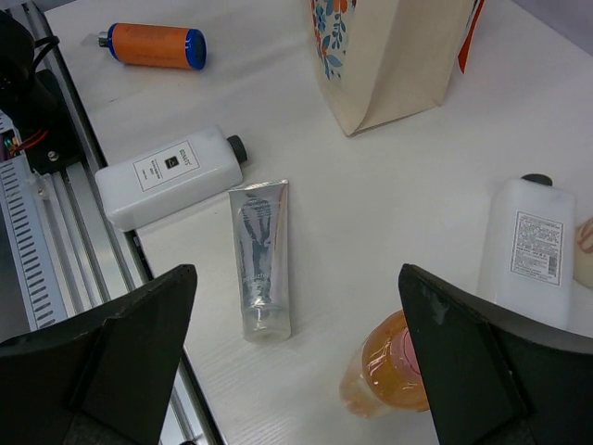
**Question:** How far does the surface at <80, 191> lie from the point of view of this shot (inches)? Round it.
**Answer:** 19 in

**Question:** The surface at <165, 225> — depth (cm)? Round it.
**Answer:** 45 cm

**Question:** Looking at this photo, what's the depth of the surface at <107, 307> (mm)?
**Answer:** 100 mm

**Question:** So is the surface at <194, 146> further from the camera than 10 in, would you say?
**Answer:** Yep

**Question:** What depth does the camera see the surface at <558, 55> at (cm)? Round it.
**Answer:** 55 cm

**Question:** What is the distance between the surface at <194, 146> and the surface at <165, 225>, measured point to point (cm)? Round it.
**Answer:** 10 cm

